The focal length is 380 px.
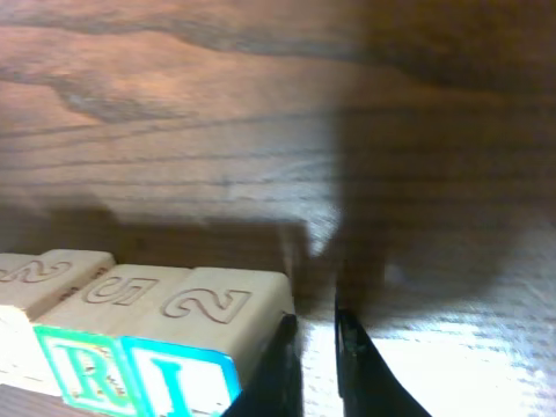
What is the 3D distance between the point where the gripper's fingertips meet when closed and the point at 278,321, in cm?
0.9

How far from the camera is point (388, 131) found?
2.97 inches

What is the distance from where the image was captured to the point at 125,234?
11.8cm

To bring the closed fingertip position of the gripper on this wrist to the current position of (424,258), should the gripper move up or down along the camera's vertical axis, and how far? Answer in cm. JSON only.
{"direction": "up", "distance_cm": 2.3}

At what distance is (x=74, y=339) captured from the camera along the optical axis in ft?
0.308

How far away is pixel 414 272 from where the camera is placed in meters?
0.085

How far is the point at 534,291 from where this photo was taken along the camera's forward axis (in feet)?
0.247

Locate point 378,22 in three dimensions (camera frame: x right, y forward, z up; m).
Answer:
(0.019, 0.069, 0.035)

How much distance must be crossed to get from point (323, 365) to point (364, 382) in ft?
0.160

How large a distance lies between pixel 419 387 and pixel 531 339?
1.22 inches

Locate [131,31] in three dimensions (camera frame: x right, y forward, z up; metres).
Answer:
(-0.034, 0.091, 0.042)

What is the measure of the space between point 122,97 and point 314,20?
5.4 cm

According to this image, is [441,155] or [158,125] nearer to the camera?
[441,155]

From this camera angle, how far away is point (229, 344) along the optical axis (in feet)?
0.254

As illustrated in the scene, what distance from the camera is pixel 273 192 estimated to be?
92mm

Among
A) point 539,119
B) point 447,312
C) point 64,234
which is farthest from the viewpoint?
point 64,234

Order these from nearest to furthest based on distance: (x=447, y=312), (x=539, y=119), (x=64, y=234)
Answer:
(x=539, y=119)
(x=447, y=312)
(x=64, y=234)

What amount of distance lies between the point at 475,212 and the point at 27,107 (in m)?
0.124

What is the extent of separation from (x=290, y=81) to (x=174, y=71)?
0.029m

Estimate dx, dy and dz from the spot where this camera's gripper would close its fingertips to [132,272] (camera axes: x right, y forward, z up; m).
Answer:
(-0.050, 0.020, 0.015)

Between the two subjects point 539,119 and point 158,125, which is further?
point 158,125

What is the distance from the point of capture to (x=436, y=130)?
7.2 cm

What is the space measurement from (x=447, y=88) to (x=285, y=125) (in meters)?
0.034

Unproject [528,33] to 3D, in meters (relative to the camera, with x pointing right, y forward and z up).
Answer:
(0.043, 0.060, 0.030)

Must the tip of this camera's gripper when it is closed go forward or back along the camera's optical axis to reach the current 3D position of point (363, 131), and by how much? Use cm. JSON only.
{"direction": "back", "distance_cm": 1.7}

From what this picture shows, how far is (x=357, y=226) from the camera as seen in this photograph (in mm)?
86
